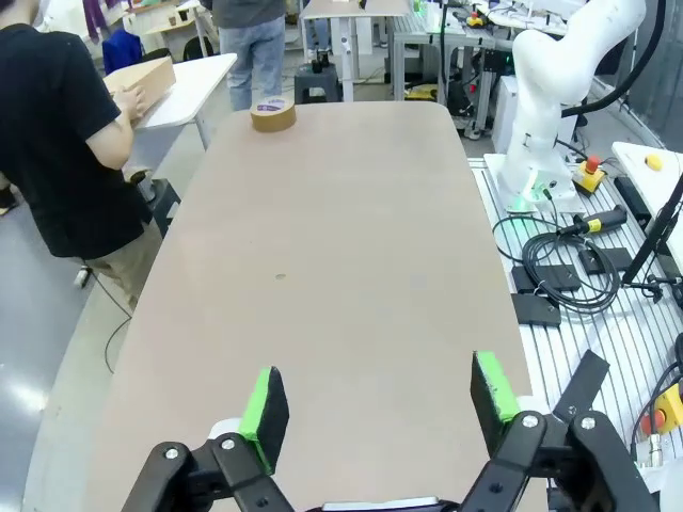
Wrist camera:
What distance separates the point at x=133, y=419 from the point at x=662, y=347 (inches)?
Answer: 38.6 inches
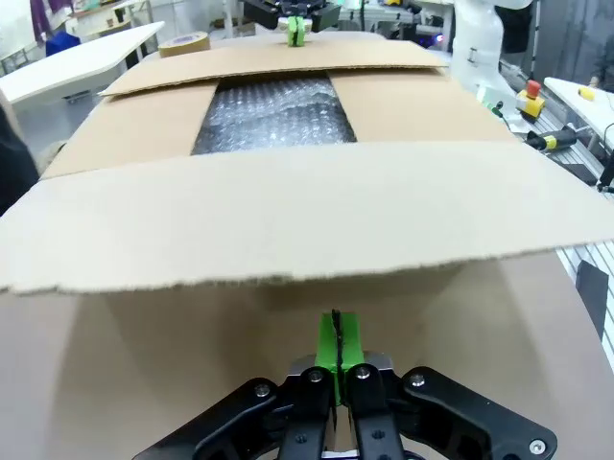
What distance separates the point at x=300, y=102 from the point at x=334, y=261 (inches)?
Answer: 7.9 inches
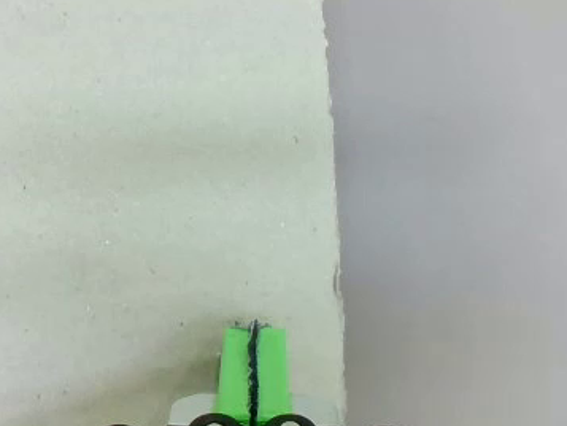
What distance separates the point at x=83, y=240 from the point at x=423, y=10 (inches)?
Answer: 6.8 inches
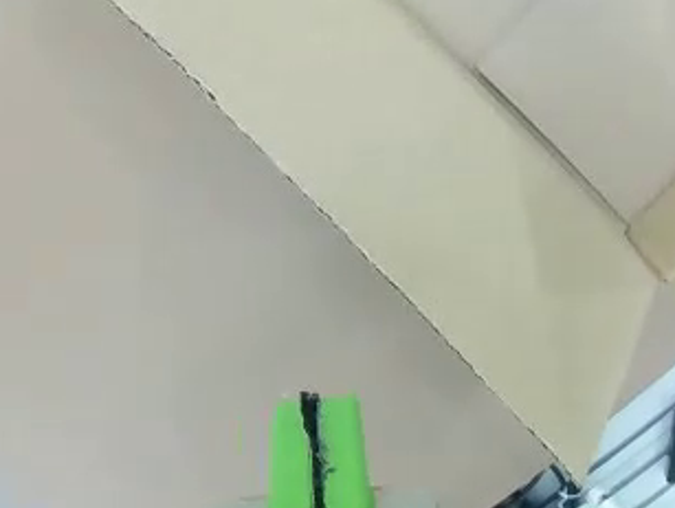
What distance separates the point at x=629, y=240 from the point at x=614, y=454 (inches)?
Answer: 12.1 inches
